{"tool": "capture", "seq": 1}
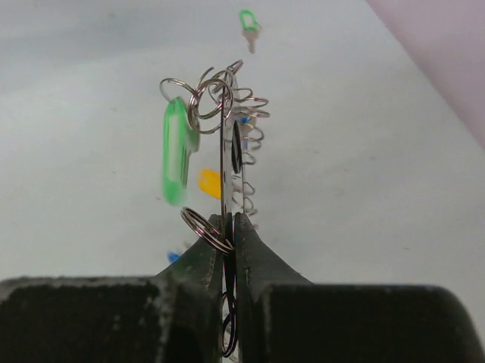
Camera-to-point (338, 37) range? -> roughly 563 millimetres
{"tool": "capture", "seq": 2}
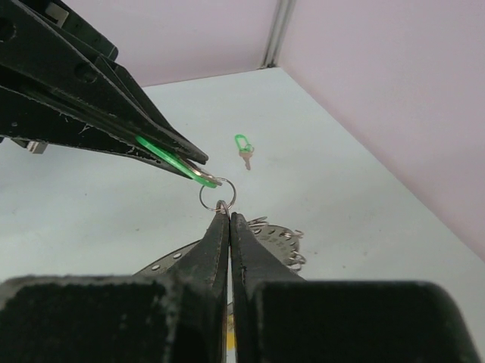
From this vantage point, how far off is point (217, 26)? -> roughly 761 millimetres
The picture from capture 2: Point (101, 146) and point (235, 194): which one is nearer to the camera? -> point (101, 146)
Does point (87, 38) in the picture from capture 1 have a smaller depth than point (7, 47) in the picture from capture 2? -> no
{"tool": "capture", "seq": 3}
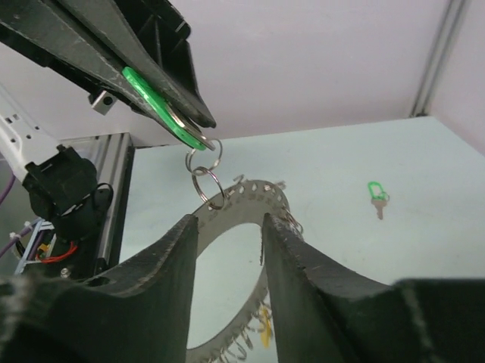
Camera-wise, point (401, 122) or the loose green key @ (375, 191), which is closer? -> the loose green key @ (375, 191)
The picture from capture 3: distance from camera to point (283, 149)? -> roughly 694 millimetres
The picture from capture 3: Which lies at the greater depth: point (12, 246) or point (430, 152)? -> point (430, 152)
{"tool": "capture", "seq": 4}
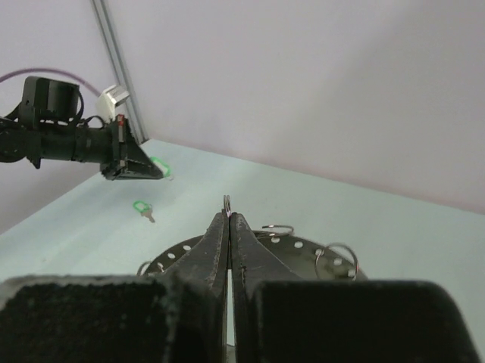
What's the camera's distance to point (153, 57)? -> roughly 819 millimetres
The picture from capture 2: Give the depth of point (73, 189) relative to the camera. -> roughly 495 millimetres
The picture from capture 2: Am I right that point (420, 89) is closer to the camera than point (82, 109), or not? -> no
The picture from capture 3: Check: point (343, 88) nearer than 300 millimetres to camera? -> no
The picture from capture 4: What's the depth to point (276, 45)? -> roughly 630 millimetres
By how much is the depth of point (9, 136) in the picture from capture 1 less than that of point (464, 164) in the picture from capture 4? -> 194 millimetres
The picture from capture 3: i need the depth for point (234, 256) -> roughly 484 millimetres
